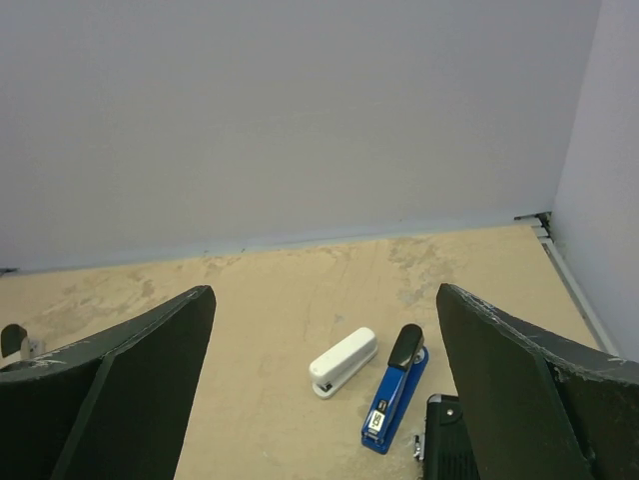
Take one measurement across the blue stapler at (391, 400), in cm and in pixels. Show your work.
Actual size ≈ 15.0 cm
Edge pixels: (372, 449), (420, 328)
Size in the image = sqrt((420 - 372)^2 + (449 - 328)^2) = 130 px
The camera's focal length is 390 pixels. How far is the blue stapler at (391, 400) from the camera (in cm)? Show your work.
Distance = focal length * actual size / size in the image = 390 * 15.0 / 130 = 45.0 cm
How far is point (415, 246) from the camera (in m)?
0.696
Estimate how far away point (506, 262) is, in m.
0.631
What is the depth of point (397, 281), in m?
0.641
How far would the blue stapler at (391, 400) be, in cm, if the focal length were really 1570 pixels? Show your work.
Distance = focal length * actual size / size in the image = 1570 * 15.0 / 130 = 181.2 cm
